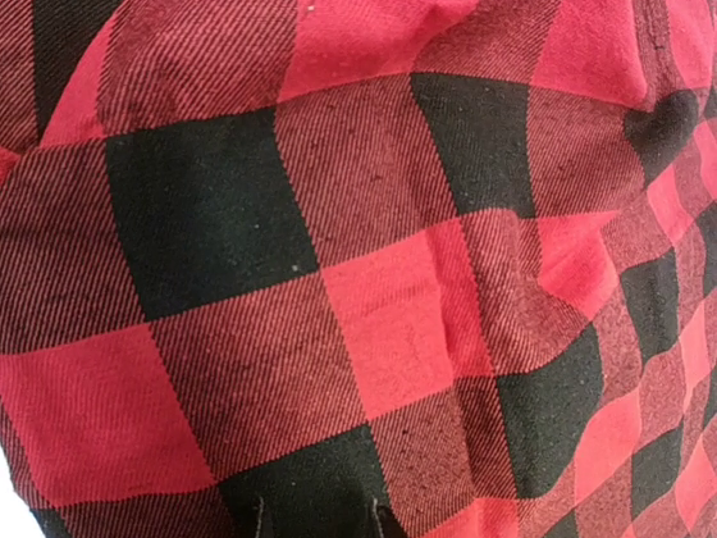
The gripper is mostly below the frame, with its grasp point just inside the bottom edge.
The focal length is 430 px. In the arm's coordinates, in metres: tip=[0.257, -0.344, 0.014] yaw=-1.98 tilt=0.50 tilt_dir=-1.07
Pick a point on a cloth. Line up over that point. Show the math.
Cloth: pixel (320, 251)
Going straight down, the gripper lands at: (319, 526)
Error right in the picture ≈ 0.002 m
Error up in the picture ≈ 0.064 m
Picture right, in the arm's axes = (cos(yaw), sin(yaw)) = (cos(-1.98), sin(-1.98)) = (-0.398, -0.917)
Picture up, in the arm's axes = (-sin(yaw), cos(yaw)) = (0.917, -0.398)
Move = error right × picture right + error up × picture up = 0.002 × (-0.398, -0.917) + 0.064 × (0.917, -0.398) = (0.058, -0.027) m
New position = tip + move = (0.257, -0.344) + (0.058, -0.027) = (0.315, -0.371) m
Length of the move = √(0.058² + (-0.027)²) = 0.064 m
Lined up already (within 0.02 m)? 0.064 ≥ 0.02, so no
